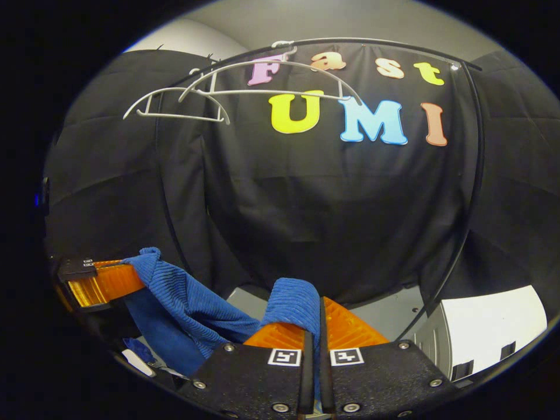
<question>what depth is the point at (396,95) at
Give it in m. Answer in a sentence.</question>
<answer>The depth of the point at (396,95) is 0.657 m.</answer>
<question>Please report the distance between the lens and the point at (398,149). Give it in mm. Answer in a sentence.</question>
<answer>The estimated depth of the point at (398,149) from the camera is 693 mm.</answer>
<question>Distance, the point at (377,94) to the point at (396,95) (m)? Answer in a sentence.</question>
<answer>The distance of the point at (377,94) from the point at (396,95) is about 0.110 m.</answer>
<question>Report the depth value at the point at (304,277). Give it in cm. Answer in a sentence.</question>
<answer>From the viewpoint of this photo, the point at (304,277) is 102.4 cm away.</answer>
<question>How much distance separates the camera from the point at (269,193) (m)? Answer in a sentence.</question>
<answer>The z-distance from the camera to the point at (269,193) is 0.918 m.</answer>
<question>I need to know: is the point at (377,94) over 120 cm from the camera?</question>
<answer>No</answer>
